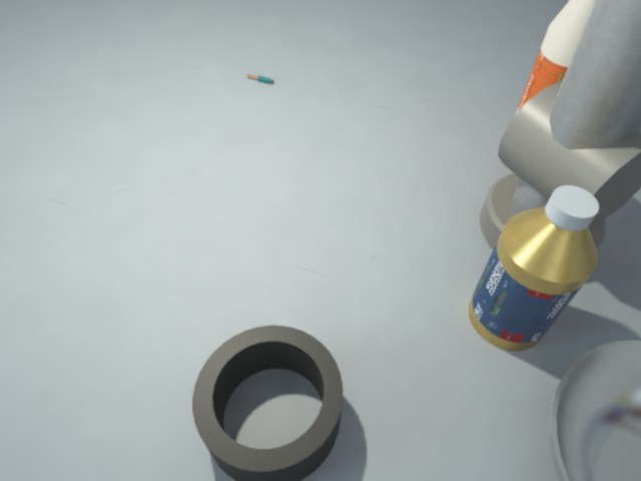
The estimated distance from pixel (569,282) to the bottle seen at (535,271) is 2.4 cm.
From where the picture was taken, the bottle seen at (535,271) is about 32.1 cm away.
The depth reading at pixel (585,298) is 43.2 cm.
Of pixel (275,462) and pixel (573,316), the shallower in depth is pixel (275,462).
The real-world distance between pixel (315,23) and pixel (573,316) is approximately 59.0 cm.
